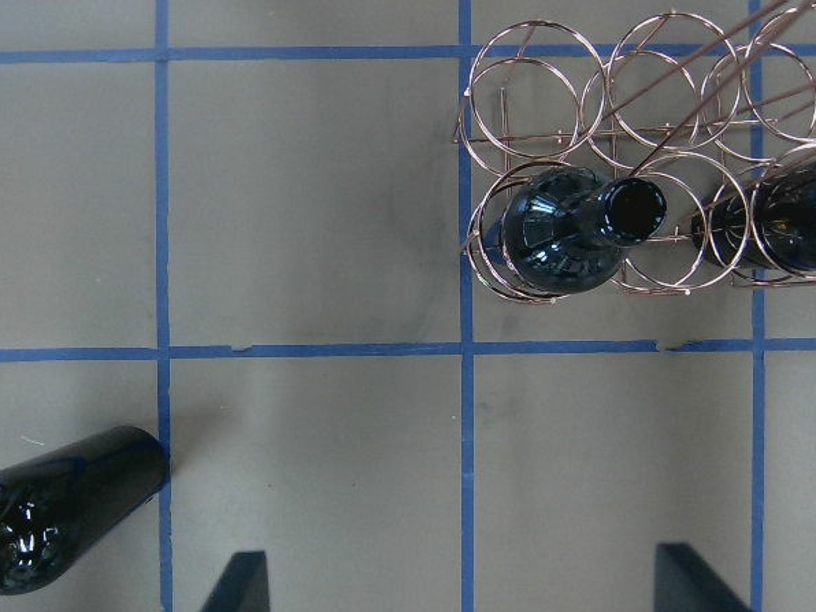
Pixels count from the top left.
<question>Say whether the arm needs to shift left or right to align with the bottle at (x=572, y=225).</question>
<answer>Right</answer>
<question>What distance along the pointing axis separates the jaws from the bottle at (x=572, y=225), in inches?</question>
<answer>Around 7 inches</answer>
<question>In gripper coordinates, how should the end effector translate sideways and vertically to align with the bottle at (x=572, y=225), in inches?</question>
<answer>3 inches right / 4 inches up</answer>
